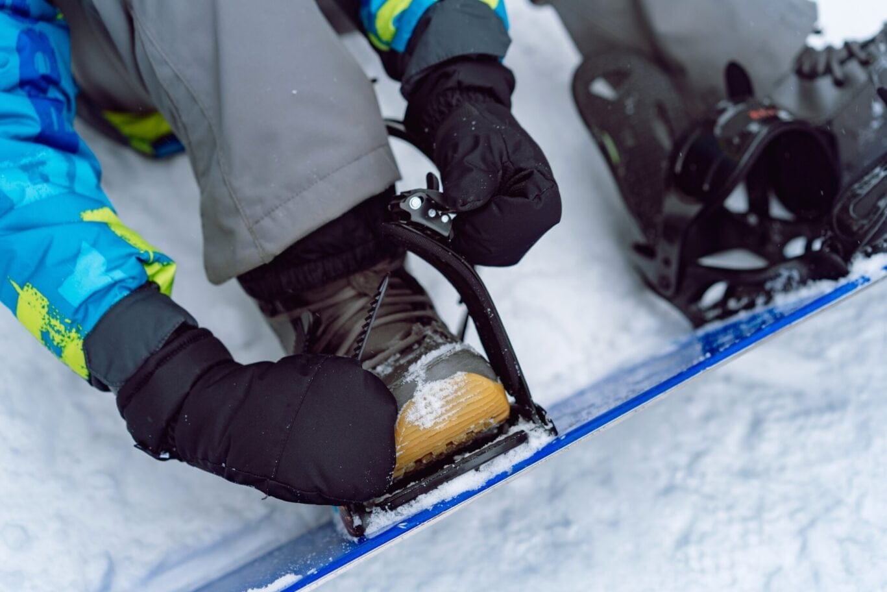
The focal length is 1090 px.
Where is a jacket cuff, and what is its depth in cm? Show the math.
Location: (130, 335)
Edges: (89, 376), (169, 297)
Size in the image = sqrt((169 - 89)**2 + (376 - 297)**2) = 112 px
True size ~ 9.4 cm
Depth = focal length * true size / size in the image = 1090 * 9.4 / 112 = 91.5 cm
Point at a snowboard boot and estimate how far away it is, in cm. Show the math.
Location: (401, 359)
Edges: (316, 289), (483, 432)
Size in the image = sqrt((483 - 316)**2 + (432 - 289)**2) = 220 px
True size ~ 19.9 cm
Depth = focal length * true size / size in the image = 1090 * 19.9 / 220 = 98.6 cm
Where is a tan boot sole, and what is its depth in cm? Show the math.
Location: (447, 420)
Edges: (396, 454), (500, 384)
Size in the image = sqrt((500 - 396)**2 + (454 - 384)**2) = 125 px
True size ~ 10.6 cm
Depth = focal length * true size / size in the image = 1090 * 10.6 / 125 = 92.4 cm
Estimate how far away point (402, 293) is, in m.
1.056
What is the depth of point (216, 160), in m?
0.988
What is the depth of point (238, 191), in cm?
97.8
